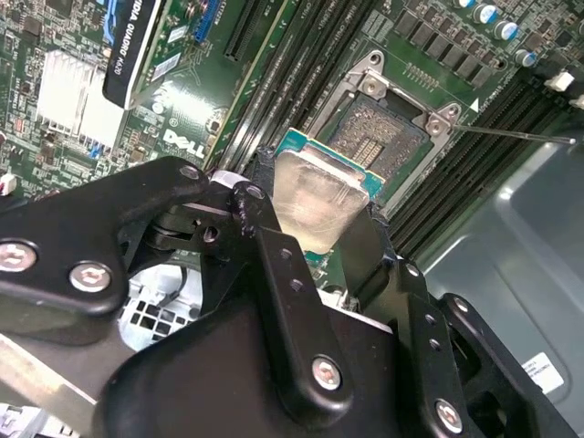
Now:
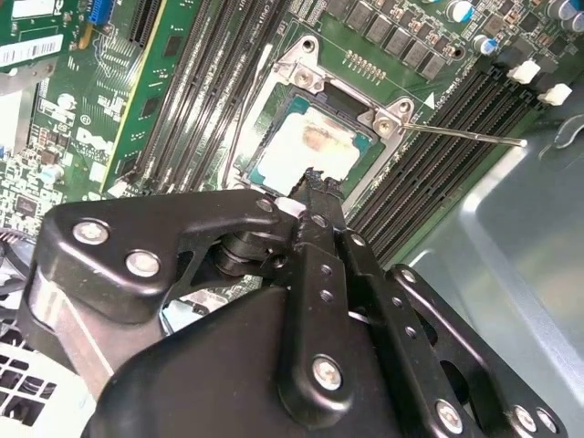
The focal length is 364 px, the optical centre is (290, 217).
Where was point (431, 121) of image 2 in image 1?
[474, 123]
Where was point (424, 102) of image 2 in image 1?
[470, 106]
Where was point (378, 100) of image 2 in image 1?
[431, 105]
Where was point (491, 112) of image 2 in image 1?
[527, 115]
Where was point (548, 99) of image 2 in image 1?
[579, 104]
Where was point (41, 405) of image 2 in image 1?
hidden
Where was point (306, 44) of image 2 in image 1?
[373, 57]
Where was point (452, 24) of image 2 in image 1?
[498, 40]
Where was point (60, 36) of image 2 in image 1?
[179, 54]
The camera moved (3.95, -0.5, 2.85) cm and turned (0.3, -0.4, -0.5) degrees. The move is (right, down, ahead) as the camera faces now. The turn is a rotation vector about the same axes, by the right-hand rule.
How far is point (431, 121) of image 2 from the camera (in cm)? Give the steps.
Match in image 1: (474, 123)
Lens distortion: small
Without the rotation = (474, 123) rotated by (-0.3, 0.4, 0.5) degrees = (478, 126)
Parallax in x = 478 − 431 = 47 px
Pixels from centre = 478 − 290 = 188 px
Depth = (focal length × move right − pixels from centre × move ahead) / parallax = (364 × 3.95 − 188 × 2.85) / 47 = (1437.8 − 535.8) / 47 = 902 / 47 = 19.2 cm
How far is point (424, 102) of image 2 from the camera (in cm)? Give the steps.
Match in image 1: (470, 106)
Lens distortion: small
Without the rotation = (470, 106) rotated by (-0.3, 0.4, 0.5) degrees = (474, 109)
Parallax in x = 474 − 424 = 50 px
Pixels from centre = 474 − 290 = 184 px
Depth = (focal length × move right − pixels from centre × move ahead) / parallax = (364 × 3.95 − 184 × 2.85) / 50 = (1437.8 − 524.4) / 50 = 913.4 / 50 = 18.3 cm
